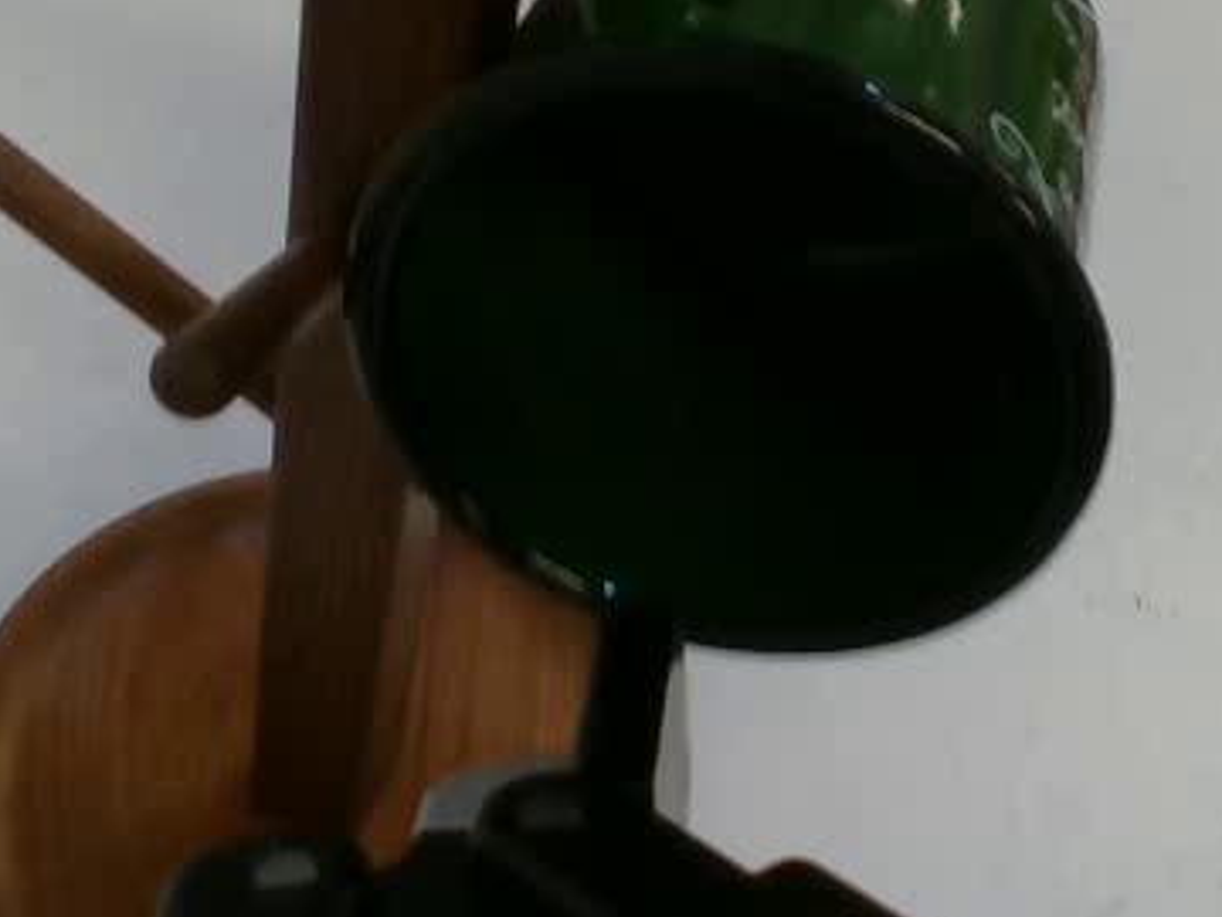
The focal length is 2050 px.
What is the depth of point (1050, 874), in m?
0.459
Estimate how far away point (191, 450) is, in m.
0.490
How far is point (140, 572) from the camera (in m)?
0.443
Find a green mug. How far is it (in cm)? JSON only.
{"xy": [728, 324], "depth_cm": 27.8}
